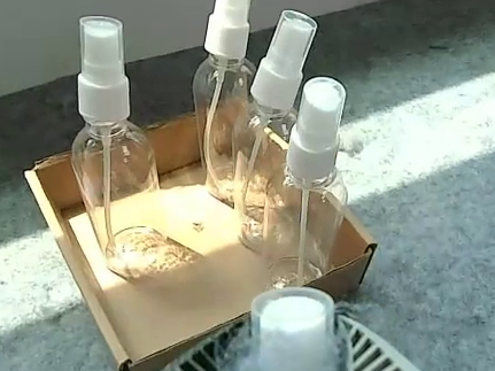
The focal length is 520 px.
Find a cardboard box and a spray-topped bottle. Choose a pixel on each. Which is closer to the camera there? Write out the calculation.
Cardboard box: at (149, 321), depth ≈ 28.9 cm
Spray-topped bottle: at (114, 165), depth ≈ 25.0 cm
Depths: 25.0 < 28.9
Answer: spray-topped bottle
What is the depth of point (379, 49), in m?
0.45
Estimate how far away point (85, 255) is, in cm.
31.0
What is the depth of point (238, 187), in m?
0.31
